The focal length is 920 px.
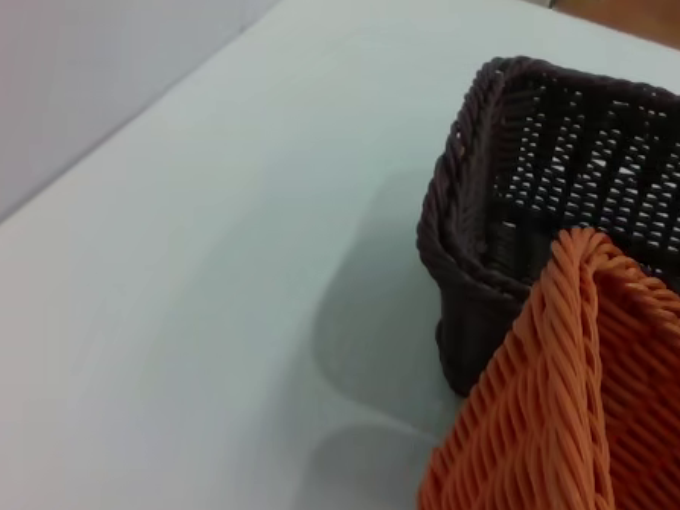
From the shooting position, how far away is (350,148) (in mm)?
588

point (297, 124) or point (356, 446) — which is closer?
point (356, 446)

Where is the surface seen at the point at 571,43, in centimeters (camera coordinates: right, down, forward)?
(18.6, -17.0, 75.3)

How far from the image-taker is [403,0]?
76.2 centimetres

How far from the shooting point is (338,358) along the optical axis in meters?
0.45

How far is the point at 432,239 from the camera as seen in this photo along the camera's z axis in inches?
15.21

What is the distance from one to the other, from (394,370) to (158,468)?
12.3cm

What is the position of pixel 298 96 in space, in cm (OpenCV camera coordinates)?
(-2.8, -10.6, 62.6)

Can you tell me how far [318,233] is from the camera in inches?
20.48

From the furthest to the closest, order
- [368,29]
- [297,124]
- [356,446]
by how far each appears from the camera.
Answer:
[368,29]
[297,124]
[356,446]

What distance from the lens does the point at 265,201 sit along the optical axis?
53.4 centimetres

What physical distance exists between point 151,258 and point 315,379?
11.4 cm

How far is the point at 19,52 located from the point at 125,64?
9.9cm

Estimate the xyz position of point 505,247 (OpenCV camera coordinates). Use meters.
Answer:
(0.095, -0.004, 0.529)

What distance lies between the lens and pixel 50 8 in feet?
1.44

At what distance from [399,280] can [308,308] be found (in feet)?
0.18

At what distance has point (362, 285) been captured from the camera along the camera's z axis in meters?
0.49

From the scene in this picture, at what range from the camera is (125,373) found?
1.385 feet

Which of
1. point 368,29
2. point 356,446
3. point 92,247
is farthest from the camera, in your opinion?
point 368,29

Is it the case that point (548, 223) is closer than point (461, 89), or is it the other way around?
point (548, 223)

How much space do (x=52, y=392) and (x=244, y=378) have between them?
0.277 ft

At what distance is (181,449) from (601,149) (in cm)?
28.7
